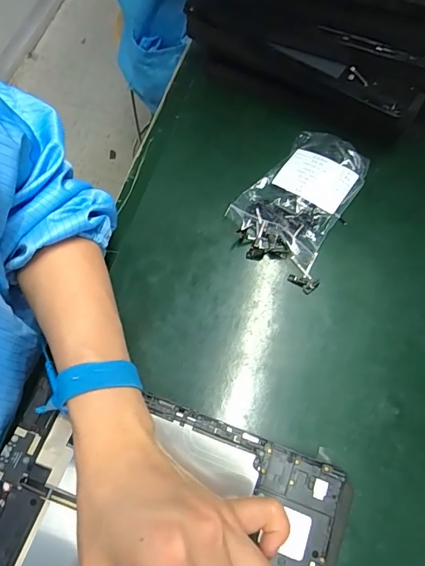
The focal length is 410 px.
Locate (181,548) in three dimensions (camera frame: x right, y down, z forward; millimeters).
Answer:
(-13, 116, 177)

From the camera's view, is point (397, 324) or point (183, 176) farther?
point (183, 176)

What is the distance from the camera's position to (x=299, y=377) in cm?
34.9

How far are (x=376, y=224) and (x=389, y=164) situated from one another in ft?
0.245

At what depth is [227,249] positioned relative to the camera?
395 millimetres

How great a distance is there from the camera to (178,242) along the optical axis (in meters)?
0.397

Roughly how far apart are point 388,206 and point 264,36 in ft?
0.664

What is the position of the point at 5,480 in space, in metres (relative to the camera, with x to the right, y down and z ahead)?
(-0.150, 0.143, 0.295)

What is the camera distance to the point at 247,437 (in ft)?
1.015

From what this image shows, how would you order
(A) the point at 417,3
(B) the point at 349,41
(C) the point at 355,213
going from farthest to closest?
(C) the point at 355,213 > (B) the point at 349,41 > (A) the point at 417,3

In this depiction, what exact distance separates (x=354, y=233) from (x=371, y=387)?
0.149 meters

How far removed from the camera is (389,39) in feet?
1.133

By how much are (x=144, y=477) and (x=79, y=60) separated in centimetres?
182.4

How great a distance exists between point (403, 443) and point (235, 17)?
0.402 metres

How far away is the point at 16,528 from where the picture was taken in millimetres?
285

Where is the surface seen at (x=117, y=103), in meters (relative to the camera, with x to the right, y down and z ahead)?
(-0.351, -0.667, 1.513)

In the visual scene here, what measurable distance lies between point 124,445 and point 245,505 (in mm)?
74

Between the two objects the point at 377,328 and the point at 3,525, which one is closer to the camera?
the point at 3,525

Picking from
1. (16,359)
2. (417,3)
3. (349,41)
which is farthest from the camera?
(349,41)

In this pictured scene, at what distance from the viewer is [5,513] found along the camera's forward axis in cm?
28.8

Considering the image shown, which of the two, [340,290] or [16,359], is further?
[340,290]

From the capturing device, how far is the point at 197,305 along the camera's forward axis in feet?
1.229

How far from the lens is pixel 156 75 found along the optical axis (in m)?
0.811
